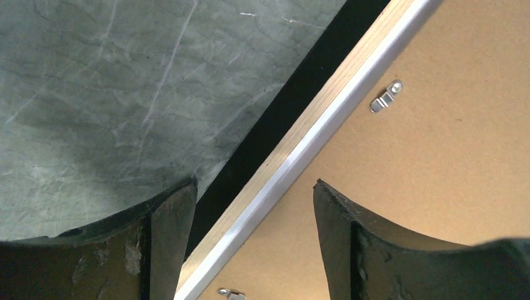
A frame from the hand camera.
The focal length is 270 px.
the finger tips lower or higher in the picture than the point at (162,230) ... higher
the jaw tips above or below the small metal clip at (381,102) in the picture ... below
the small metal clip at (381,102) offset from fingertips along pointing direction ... 4.3 cm
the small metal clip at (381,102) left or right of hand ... right
